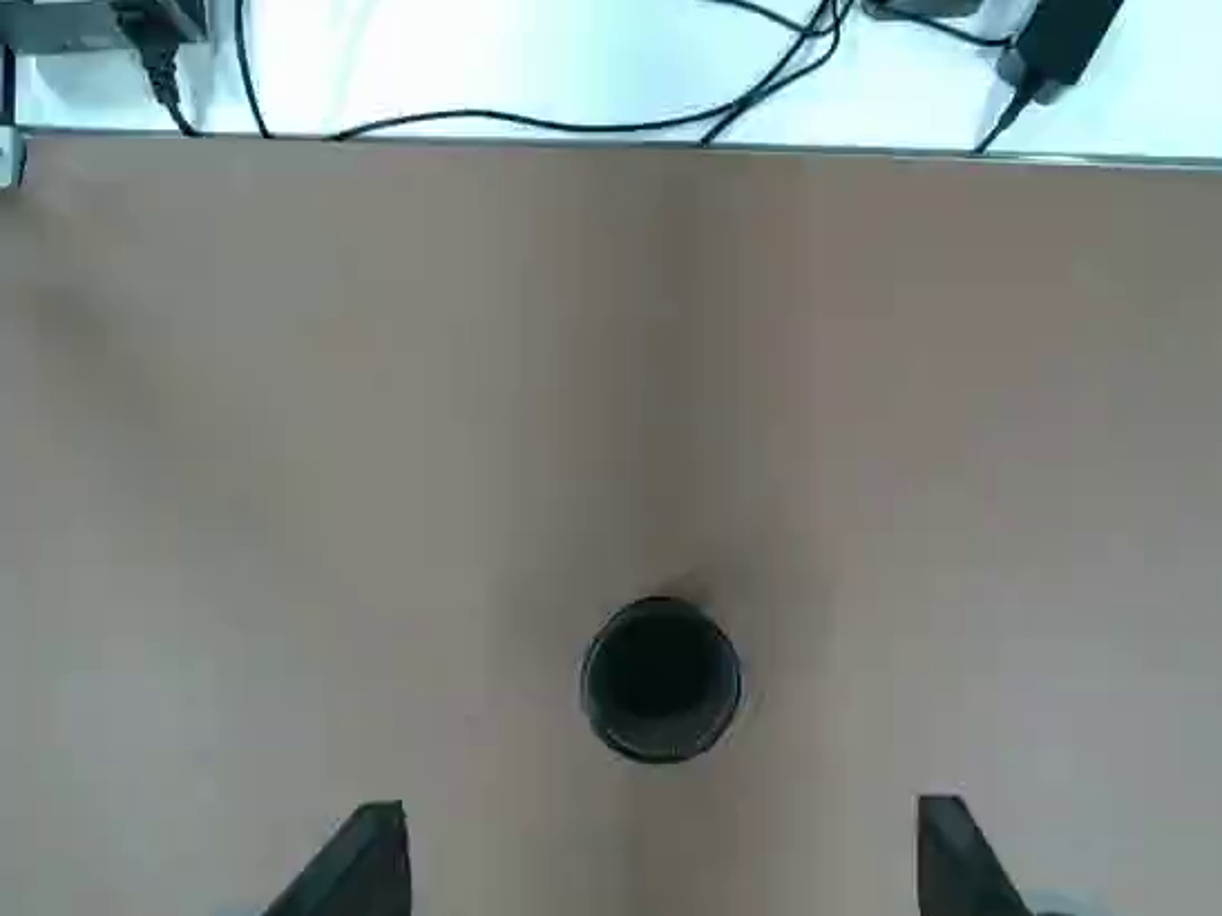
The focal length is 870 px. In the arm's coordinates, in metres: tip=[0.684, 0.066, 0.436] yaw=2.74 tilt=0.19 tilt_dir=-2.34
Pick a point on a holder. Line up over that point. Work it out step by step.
Holder: pixel (662, 675)
Where the gripper would land: (664, 624)
Error right in the picture ≈ -0.002 m
Error up in the picture ≈ -0.033 m
Picture right, in the arm's axes = (cos(yaw), sin(yaw)) = (cos(2.74), sin(2.74)) = (-0.920, 0.391)
Picture up, in the arm's axes = (-sin(yaw), cos(yaw)) = (-0.391, -0.920)
Move = error right × picture right + error up × picture up = -0.002 × (-0.920, 0.391) + (-0.033) × (-0.391, -0.920) = (0.015, 0.030) m
Goal = tip + move = (0.684, 0.066) + (0.015, 0.030) = (0.699, 0.096) m
Distance to move = √(0.015² + 0.030²) = 0.034 m
Lined up before moving (within 0.02 m)? 0.034 ≥ 0.02, so no
